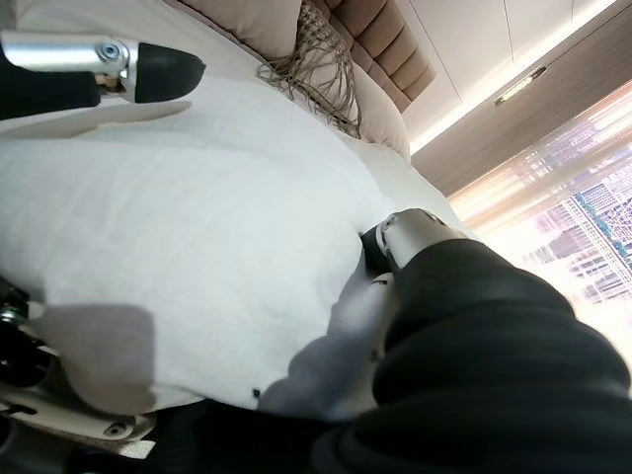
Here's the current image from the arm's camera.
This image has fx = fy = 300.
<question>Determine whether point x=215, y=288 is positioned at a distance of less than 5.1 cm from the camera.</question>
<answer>no</answer>
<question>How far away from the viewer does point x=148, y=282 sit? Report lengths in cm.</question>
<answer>8 cm</answer>
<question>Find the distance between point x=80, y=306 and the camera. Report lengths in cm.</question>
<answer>8 cm</answer>
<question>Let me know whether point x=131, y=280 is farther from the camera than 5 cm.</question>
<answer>yes</answer>
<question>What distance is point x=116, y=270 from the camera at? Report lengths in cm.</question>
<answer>8 cm</answer>
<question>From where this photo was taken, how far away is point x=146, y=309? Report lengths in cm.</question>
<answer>8 cm</answer>
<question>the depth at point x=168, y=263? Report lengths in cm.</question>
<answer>8 cm</answer>
